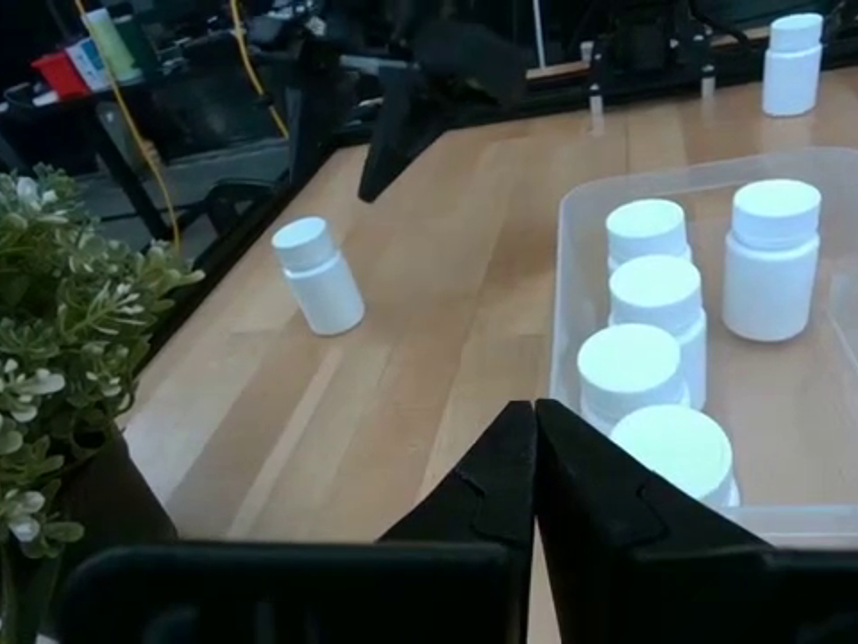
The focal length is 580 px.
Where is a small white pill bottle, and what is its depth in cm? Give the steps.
Position in the image: (630, 369)
Endpoints: (581, 390), (679, 354)
Size in pixels = √((679 − 581)² + (390 − 354)²) = 104 px
Real size ≈ 3.7 cm
Distance from the camera = focal length × real size ÷ size in pixels = 580 × 3.7 ÷ 104 = 20.6 cm
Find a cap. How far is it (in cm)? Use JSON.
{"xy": [776, 204], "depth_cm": 26.1}
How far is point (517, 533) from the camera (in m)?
0.060
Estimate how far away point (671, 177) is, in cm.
29.4
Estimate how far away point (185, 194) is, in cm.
328.8
